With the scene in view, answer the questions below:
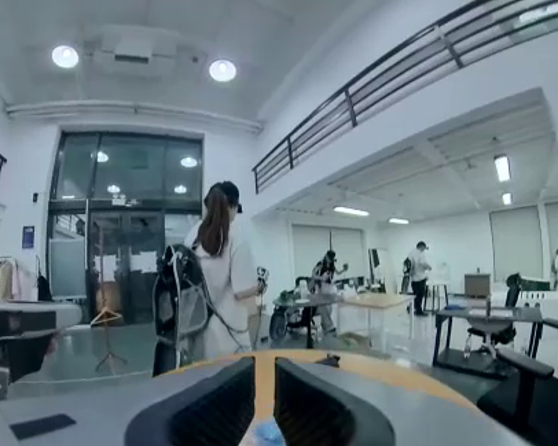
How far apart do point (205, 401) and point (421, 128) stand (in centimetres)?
252.3

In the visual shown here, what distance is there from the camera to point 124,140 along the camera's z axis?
3.859m

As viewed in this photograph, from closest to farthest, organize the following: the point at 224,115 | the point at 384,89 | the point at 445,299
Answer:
the point at 384,89, the point at 445,299, the point at 224,115

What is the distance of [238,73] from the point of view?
3711 mm

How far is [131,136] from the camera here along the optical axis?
155.61 inches

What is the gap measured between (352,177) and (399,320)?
8.567ft

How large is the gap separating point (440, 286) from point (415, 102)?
4014 millimetres

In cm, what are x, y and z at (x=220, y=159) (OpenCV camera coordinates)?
(-133.5, -149.5, 470.9)

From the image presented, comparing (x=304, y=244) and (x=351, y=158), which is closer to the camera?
(x=351, y=158)

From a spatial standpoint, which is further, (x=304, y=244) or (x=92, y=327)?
(x=304, y=244)

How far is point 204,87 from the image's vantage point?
390.0 cm

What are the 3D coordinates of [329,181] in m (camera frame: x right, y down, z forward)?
(0.767, -0.642, 3.183)

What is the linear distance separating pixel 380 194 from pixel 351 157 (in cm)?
171.6

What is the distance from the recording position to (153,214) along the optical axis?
3985 mm

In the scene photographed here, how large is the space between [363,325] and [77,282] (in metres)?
5.620

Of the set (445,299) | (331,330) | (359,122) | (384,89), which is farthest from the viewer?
(445,299)

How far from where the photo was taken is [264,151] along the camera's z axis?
4.946m

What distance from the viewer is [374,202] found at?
172.08 inches

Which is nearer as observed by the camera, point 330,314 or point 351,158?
point 351,158

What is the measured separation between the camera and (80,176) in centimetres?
325.3

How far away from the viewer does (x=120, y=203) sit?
3.630m

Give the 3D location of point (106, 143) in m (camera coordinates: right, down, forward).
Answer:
(-3.672, -1.887, 3.641)

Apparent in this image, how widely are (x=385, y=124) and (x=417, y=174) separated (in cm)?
133.1
